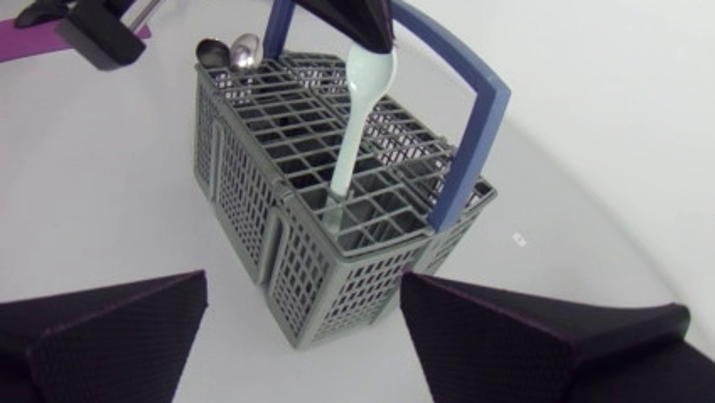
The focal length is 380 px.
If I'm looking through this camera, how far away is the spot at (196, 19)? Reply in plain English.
Looks like 25.9 inches.
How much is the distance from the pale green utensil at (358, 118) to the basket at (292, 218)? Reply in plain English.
approx 2.6 inches
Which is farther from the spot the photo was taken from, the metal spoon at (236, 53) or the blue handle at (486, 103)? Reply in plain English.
The metal spoon, it's more distant.
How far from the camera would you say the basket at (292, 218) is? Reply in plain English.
The basket at (292, 218) sits about 8.4 inches away.
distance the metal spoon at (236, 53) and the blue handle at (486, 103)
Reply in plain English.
Approximately 8.0 inches.
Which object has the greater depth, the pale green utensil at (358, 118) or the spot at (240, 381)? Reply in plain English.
The spot at (240, 381), by depth.
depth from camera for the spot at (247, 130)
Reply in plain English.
I'd say 9.3 inches.
